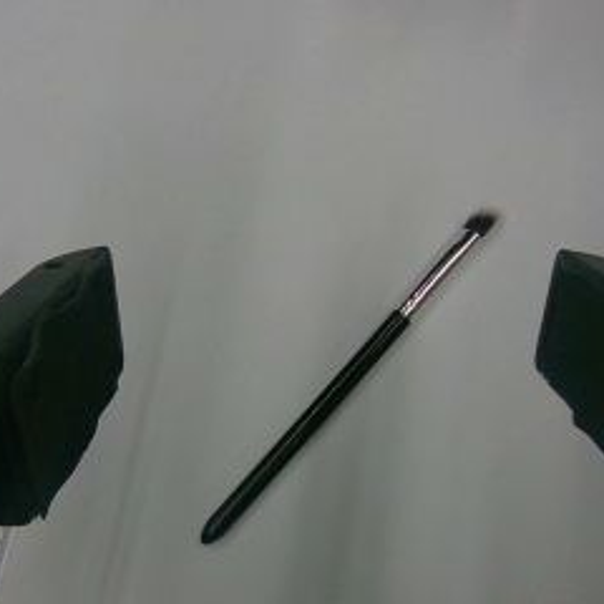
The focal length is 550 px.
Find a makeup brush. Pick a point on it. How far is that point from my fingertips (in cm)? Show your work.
Where the fingertips would meet: at (318, 278), depth ≈ 10.8 cm
Makeup brush: at (353, 378), depth ≈ 19.3 cm
Forward = object depth - fingertip depth = 19.3 - 10.8 = 8.5 cm
Right of the fingertips ≈ 1.6 cm
Down from the fingertips ≈ 3.2 cm
Distance = √(forward² + right² + down²) = √(8.5² + 1.6² + 3.2²) = 9.2 cm
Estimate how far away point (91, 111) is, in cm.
22.6
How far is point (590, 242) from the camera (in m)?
0.20
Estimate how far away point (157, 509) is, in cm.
18.9
